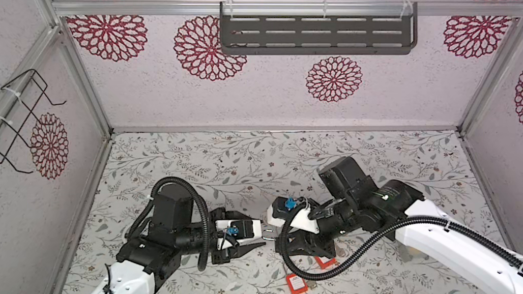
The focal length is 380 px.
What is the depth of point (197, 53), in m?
1.064
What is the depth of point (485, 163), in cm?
119.6
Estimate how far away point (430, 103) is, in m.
1.224
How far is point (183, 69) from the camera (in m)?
1.100
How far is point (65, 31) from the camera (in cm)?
98.5
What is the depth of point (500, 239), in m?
0.994
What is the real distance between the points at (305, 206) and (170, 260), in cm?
23.4
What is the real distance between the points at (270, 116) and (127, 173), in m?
0.481
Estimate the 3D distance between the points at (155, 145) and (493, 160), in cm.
103.6
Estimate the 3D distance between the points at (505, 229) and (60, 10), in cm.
131.1
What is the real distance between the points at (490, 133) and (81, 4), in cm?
121.4
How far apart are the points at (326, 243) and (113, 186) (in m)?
0.693
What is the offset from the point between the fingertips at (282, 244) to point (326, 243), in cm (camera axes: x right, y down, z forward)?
7.9, -1.6, -6.4
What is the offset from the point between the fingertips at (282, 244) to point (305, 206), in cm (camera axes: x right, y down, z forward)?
3.6, -8.7, -10.6
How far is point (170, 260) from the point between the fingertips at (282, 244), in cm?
23.9
